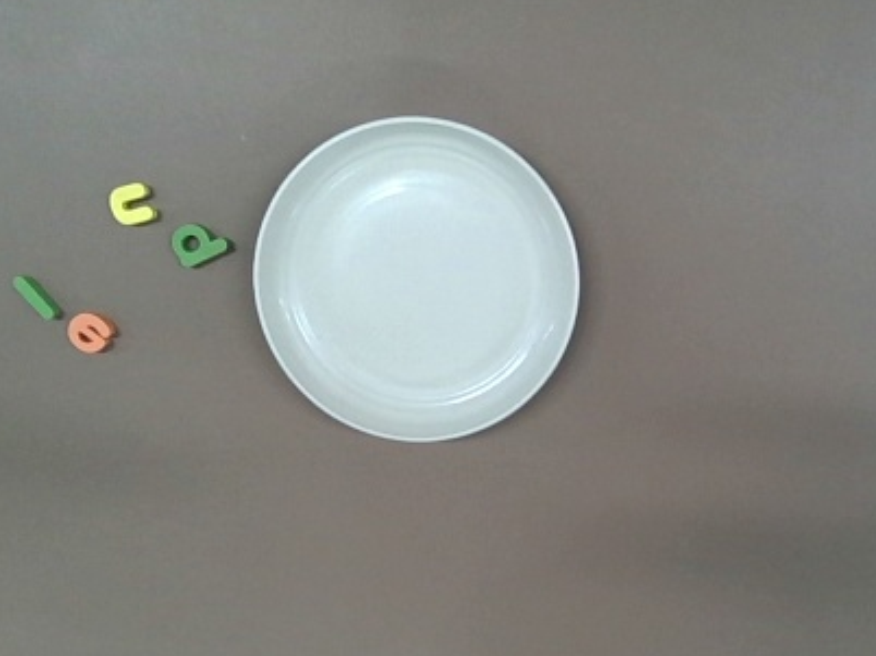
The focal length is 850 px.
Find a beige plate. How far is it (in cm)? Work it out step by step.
Location: (417, 280)
Endpoints: (253, 281), (580, 281)
Size in pixels = 580 − 253 = 327 px
Actual size ≈ 20.1 cm
Depth = focal length × actual size ÷ size in pixels = 850 × 20.1 ÷ 327 = 52.2 cm
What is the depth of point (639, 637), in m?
0.595
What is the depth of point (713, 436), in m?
0.562
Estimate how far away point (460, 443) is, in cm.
56.3
